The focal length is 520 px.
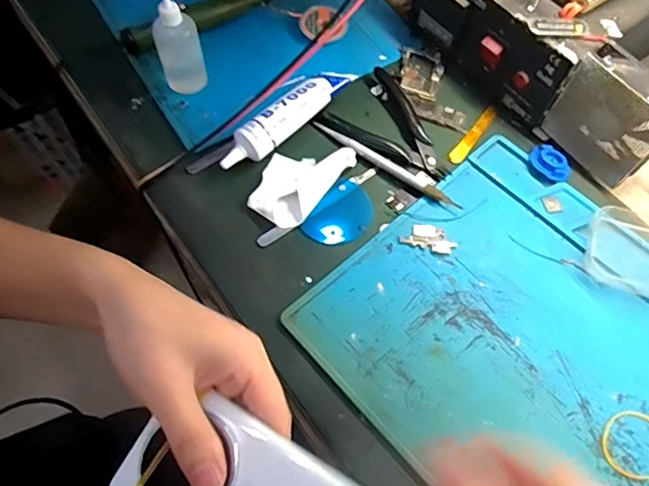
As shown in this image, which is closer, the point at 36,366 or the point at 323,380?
the point at 323,380

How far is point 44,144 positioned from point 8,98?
169 mm

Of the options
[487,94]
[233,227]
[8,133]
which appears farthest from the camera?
[8,133]

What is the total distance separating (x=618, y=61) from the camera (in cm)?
37.5

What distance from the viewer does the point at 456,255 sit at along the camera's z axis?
39.2cm

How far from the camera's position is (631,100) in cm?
36.3

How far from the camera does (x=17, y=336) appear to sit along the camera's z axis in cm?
114.6

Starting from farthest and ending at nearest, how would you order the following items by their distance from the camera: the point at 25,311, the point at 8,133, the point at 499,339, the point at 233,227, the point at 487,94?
the point at 8,133, the point at 487,94, the point at 233,227, the point at 499,339, the point at 25,311

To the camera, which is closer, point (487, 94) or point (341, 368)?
point (341, 368)

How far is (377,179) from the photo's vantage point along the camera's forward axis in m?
0.425

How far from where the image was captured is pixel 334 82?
0.442m

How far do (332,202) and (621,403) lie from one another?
24.8cm

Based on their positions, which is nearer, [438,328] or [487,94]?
[438,328]

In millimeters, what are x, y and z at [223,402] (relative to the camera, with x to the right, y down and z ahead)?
(-55, 86, 280)

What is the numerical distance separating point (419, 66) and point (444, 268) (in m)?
0.208

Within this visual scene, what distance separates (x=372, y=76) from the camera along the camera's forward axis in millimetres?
476

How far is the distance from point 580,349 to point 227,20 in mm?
421

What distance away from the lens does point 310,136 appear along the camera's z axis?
436mm

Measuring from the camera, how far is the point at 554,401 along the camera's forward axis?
34.2 cm

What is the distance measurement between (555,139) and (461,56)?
111 mm

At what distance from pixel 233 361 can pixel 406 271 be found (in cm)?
16.4

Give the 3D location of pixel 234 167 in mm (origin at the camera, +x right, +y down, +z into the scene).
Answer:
(-73, -62, 419)

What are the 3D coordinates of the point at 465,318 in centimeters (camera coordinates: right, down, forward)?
(10.1, 5.4, 36.9)
